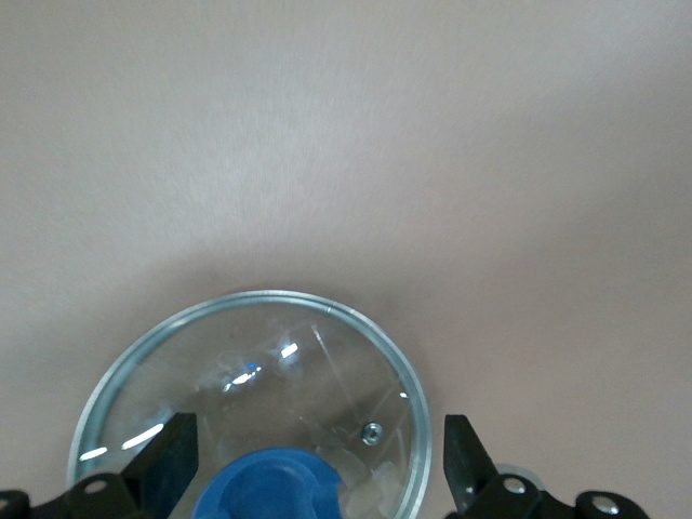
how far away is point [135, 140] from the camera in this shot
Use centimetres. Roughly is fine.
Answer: I'd estimate 19 centimetres.
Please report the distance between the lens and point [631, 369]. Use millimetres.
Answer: The camera is 253 millimetres from point [631, 369].
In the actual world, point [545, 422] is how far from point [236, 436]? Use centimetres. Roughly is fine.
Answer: They're about 17 centimetres apart.
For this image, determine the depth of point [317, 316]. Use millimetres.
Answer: About 206 millimetres from the camera.
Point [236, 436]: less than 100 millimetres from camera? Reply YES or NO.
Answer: NO
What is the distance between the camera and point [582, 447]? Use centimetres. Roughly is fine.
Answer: 25 centimetres, roughly.
